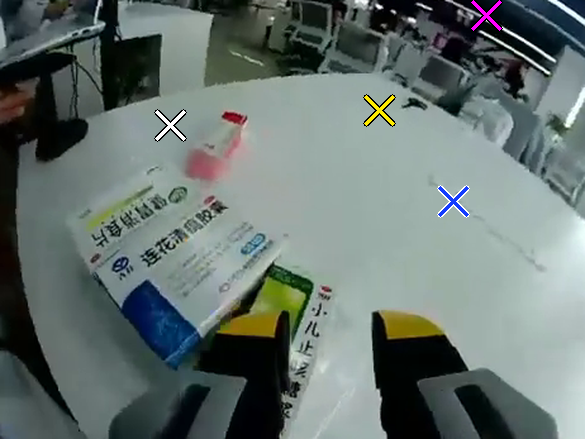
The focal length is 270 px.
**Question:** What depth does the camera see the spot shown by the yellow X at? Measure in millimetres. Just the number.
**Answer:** 628

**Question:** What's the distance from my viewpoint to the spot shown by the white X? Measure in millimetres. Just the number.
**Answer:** 377

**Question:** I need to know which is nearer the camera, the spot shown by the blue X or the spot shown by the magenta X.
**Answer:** spot shown by the blue X

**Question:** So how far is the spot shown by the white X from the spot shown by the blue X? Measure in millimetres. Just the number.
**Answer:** 494

